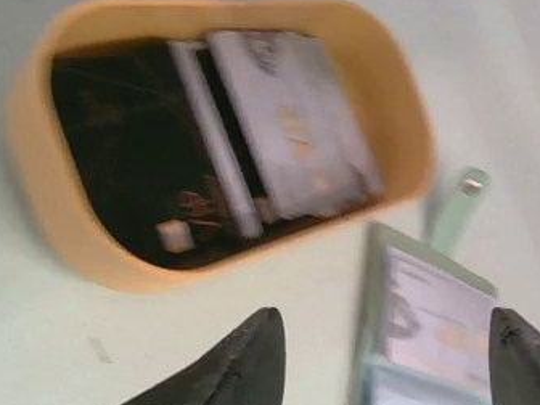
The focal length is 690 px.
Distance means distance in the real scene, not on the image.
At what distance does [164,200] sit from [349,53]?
139mm

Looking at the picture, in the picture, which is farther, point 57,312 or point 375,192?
point 375,192

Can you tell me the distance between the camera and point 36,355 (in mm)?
248

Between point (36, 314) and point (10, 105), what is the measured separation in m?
0.076

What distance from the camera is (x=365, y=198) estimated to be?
34.0cm

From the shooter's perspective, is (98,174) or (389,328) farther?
(389,328)

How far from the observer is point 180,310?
0.283 meters

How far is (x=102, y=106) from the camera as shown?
269 mm

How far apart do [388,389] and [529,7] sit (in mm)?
360

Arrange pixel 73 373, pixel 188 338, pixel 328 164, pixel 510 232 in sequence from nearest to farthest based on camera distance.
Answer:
pixel 73 373 → pixel 188 338 → pixel 328 164 → pixel 510 232

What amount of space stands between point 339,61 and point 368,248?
0.097 m

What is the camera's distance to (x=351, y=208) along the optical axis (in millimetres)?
331

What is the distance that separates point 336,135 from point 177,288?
0.358 feet

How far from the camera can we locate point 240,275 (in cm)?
30.5

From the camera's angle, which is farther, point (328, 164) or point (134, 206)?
point (328, 164)

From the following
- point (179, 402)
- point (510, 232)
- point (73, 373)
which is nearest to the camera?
point (179, 402)

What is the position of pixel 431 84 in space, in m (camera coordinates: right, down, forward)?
(0.102, -0.074, 0.427)

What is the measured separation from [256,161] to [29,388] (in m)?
0.122

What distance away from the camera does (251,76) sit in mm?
312

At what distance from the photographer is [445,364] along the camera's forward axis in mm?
353

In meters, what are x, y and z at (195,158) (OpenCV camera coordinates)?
(-0.028, -0.017, 0.283)

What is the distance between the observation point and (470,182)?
1.261 ft

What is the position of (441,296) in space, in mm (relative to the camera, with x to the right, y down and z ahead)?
(95, 52, 372)
